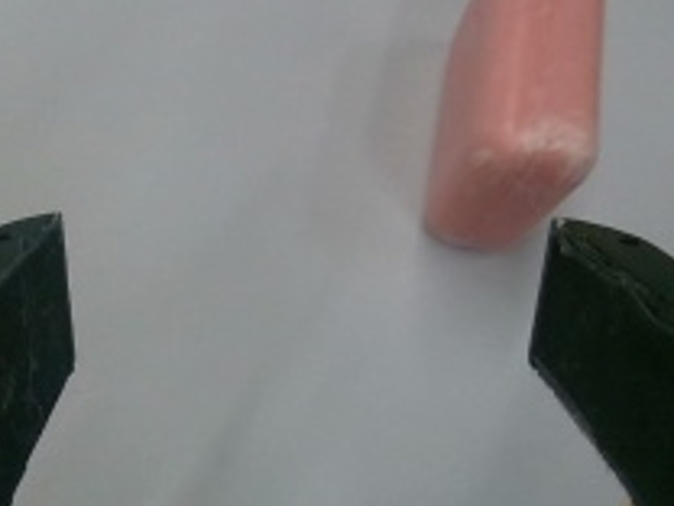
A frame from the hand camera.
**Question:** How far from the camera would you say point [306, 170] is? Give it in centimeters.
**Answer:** 21.8 centimeters.

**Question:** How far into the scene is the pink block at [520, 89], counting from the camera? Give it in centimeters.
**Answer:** 17.4 centimeters.

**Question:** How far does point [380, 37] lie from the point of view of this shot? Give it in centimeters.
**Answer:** 24.2 centimeters.

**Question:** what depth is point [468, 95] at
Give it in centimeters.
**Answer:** 19.1 centimeters.

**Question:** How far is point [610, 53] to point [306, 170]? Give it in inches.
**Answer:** 4.6 inches.

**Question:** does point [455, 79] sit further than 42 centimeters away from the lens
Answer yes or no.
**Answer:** No.

